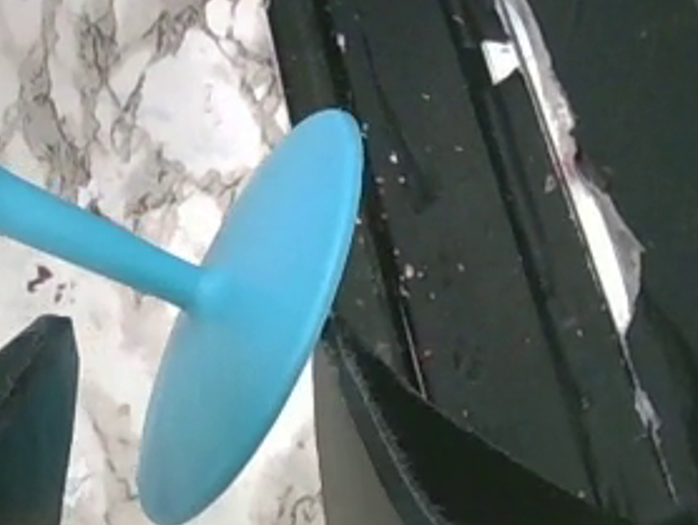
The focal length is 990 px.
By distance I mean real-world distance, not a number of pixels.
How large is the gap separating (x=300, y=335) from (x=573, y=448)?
0.19m

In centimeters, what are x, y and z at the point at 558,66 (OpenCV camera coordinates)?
(7.1, -6.7, 34.2)

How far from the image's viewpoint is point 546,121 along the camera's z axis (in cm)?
33.6

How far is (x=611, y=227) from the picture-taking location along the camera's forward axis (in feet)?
1.06

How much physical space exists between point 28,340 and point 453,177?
0.22 m

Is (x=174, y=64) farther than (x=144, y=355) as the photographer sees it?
Yes

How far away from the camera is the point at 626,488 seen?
30.1cm

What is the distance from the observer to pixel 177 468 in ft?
0.50

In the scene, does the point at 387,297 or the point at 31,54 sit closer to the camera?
the point at 387,297

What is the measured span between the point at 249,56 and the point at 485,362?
13.4cm

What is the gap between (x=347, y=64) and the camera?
348 mm

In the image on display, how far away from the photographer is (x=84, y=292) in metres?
0.32

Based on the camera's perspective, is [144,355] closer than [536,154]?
Yes

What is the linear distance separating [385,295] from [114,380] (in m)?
0.09

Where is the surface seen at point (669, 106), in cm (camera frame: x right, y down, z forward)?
(10.5, -5.2, 33.7)

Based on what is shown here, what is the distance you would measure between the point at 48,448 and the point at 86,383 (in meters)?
0.20

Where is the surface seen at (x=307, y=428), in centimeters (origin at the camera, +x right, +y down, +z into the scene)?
(-1.3, 5.1, 30.7)

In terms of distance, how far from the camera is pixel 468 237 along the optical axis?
1.072 feet

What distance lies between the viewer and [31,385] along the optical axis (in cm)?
11.1

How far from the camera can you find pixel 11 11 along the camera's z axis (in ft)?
1.16

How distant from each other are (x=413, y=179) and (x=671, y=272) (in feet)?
0.28
